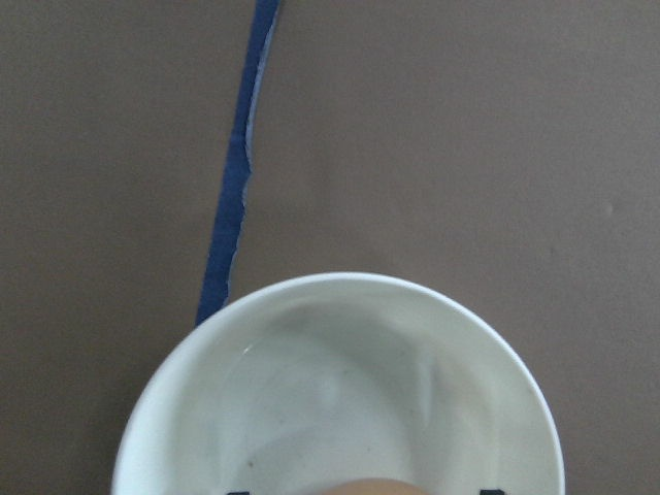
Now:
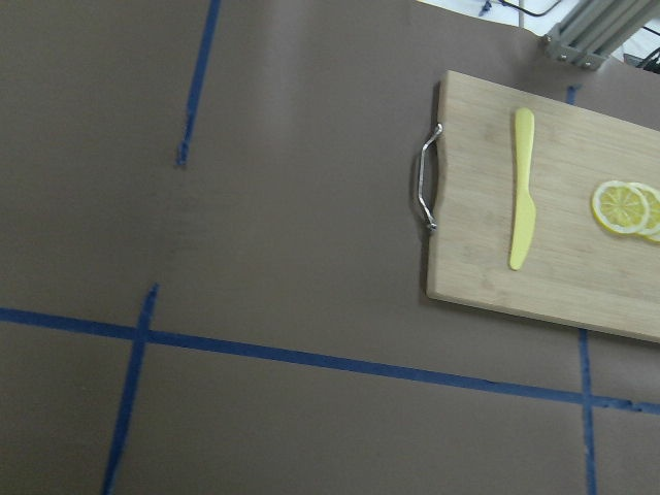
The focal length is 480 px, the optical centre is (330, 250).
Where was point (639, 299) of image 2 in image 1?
out of view
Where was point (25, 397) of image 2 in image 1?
out of view
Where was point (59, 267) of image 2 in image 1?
out of view
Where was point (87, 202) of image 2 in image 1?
out of view
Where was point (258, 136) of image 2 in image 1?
out of view
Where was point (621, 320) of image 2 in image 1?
out of view
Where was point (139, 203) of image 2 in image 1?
out of view
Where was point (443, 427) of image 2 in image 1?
out of view
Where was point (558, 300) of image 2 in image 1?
out of view
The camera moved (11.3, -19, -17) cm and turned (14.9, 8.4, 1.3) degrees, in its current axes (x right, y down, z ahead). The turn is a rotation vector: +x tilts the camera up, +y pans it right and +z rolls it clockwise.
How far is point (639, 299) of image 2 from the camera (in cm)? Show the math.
In image 1: out of view, so can't triangulate
Estimated depth ≈ 47.9 cm
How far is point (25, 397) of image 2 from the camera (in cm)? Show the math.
In image 1: out of view, so can't triangulate
Estimated depth ≈ 35.1 cm
